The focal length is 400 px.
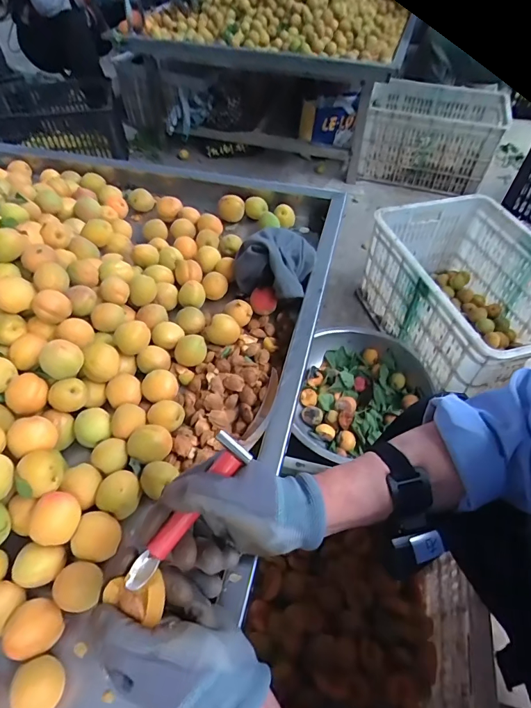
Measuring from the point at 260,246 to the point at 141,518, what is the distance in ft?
1.298

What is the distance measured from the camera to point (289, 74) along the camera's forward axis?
140.1 centimetres

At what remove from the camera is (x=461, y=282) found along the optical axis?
1.180 meters

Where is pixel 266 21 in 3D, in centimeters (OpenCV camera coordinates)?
(0.4, -133.8, 162.0)

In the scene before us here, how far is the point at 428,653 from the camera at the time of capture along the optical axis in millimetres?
602

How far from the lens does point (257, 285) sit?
630mm

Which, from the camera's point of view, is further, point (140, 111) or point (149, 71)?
point (140, 111)

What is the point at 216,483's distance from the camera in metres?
0.299

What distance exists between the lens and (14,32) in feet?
6.706

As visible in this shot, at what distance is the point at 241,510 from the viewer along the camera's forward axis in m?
0.291

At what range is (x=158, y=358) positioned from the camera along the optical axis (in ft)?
1.790

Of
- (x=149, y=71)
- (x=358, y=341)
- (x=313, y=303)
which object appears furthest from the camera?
(x=149, y=71)

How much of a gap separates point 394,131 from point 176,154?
1.034 meters

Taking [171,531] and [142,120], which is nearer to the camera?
[171,531]

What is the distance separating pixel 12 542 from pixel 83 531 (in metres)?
0.080

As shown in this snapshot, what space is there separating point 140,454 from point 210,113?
1.731 metres

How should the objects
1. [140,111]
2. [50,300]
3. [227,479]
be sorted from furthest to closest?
[140,111] > [50,300] > [227,479]

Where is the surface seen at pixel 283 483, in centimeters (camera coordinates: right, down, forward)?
(1.5, 10.7, 33.3)

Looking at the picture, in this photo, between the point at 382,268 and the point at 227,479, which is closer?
the point at 227,479

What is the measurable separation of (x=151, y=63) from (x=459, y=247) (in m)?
1.640

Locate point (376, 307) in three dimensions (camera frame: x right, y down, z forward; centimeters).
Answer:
(31.5, -13.3, 114.2)

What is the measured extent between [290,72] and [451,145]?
0.617 meters

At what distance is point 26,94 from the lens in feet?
5.786
